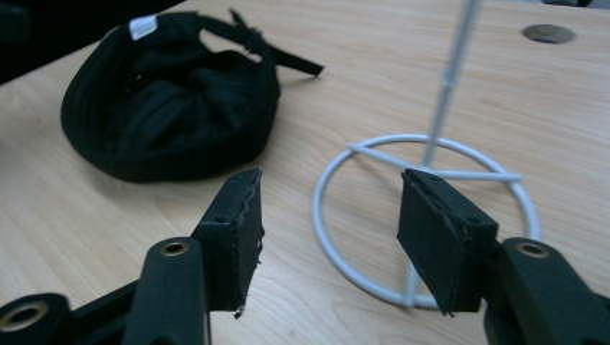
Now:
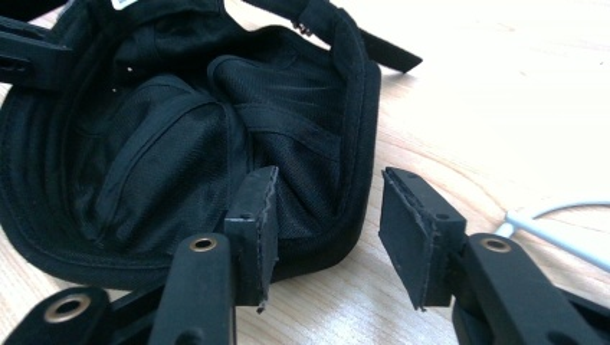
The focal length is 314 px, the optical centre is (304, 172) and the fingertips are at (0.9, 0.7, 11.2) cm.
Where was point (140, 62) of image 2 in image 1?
[146, 71]
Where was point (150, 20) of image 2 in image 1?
[155, 46]
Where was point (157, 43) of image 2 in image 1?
[158, 60]
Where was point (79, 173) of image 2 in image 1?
[108, 132]
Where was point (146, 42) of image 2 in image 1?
[151, 59]
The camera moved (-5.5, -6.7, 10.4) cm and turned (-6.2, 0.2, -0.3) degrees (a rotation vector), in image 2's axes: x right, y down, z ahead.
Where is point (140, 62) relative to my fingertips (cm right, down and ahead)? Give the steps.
Match in image 1: (146, 71)
Lens distortion: small
With the camera's turn undone = (146, 71) rotated by (6.2, -0.2, 0.3) degrees = (139, 31)
Shift in y = 31 - 62 = -31 px
Pixels from centre = 31 - 172 = -141 px
Depth = (focal length * move down - pixels from centre * move ahead) / shift = (314 * (-6.7) - (-141) * 10.4) / (-31) = (-2103.8 - (-1466.4)) / (-31) = -637.4 / (-31) = 20.6 cm
Right of the camera = (x - centre x) * depth / focal length = (140 - 304) * 20.6 / 314 = -10.8 cm
Down from the camera = (y - centre y) * depth / focal length = (62 - 172) * 20.6 / 314 = -7.2 cm
From the fingertips = (right, down, depth) - fingertips = (-10.8, -7.2, 20.6) - (0.9, 0.7, 11.2) = (-11.7, -7.9, 9.4) cm
Between the fingers? no
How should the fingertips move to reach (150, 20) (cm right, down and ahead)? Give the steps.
Match in image 1: (155, 46)
Lens distortion: small
With the camera's turn undone = (155, 46) rotated by (6.2, -0.2, 0.3) degrees = (147, 3)
Shift in y = 3 - 20 = -17 px
Pixels from centre = 3 - 172 = -169 px
Depth = (focal length * move down - pixels from centre * move ahead) / shift = (314 * (-6.7) - (-169) * 10.4) / (-17) = (-2103.8 - (-1757.6)) / (-17) = -346.2 / (-17) = 20.4 cm
Right of the camera ≈ -10.1 cm
Down from the camera ≈ -10.0 cm
From the fingertips = (right, down, depth) - fingertips = (-10.1, -10.0, 20.4) - (0.9, 0.7, 11.2) = (-11.0, -10.7, 9.2) cm
Between the fingers? no
